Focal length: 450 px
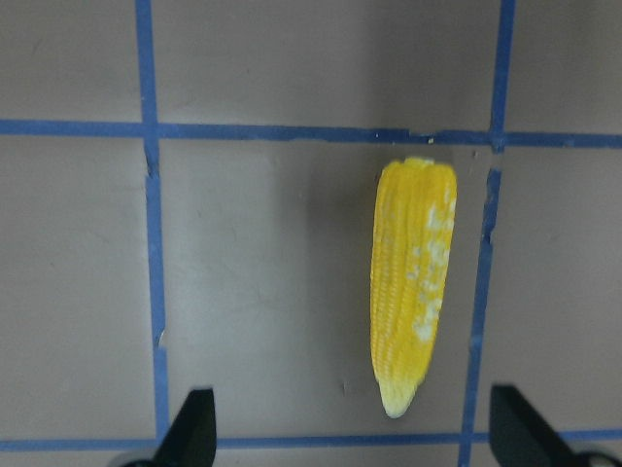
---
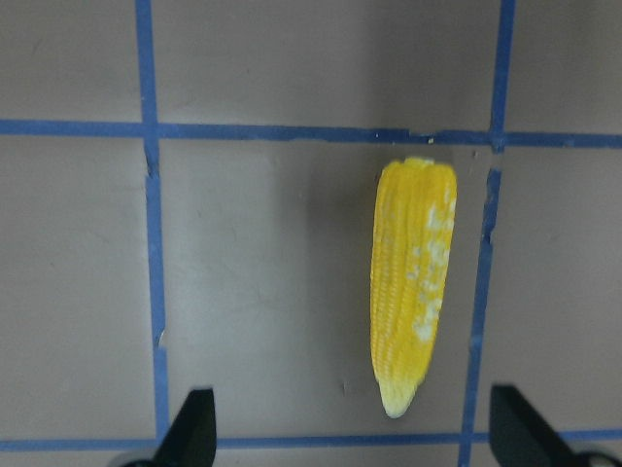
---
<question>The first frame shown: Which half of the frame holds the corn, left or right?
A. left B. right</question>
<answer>B</answer>
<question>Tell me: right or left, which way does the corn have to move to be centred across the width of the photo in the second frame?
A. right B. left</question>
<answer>B</answer>
